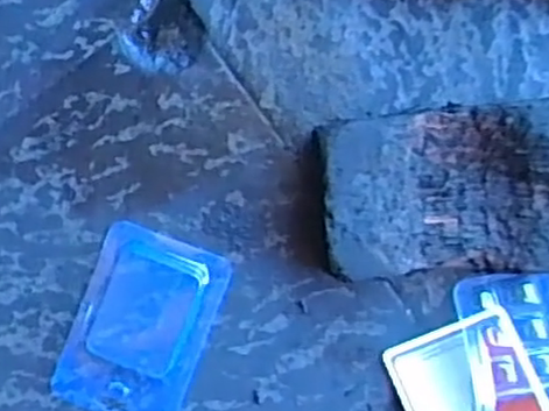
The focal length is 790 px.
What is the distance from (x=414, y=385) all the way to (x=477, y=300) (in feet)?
0.239

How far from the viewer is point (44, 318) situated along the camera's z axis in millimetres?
552

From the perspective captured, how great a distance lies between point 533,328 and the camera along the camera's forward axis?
55.7 cm

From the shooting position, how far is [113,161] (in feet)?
1.798

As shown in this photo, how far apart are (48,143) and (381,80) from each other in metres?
0.236

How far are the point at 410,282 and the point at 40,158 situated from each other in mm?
273

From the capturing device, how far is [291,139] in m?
0.553

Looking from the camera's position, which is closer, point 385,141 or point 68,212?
point 385,141

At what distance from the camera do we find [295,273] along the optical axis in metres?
0.560

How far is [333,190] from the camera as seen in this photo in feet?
1.635

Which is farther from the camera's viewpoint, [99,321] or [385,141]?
[99,321]

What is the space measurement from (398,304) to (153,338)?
0.172m

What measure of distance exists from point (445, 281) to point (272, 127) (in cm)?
16.0

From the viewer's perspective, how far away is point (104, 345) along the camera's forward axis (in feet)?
1.811

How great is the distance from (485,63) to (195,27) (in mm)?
201

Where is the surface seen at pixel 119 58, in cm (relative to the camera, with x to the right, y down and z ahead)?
(-10.8, -10.2, 54.5)

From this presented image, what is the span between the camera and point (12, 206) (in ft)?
1.794

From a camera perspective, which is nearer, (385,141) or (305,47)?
(385,141)

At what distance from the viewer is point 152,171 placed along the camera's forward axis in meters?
0.549

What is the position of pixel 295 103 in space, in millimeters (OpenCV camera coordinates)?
(14, -71, 550)

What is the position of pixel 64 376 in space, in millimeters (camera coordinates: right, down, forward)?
(-149, 122, 553)
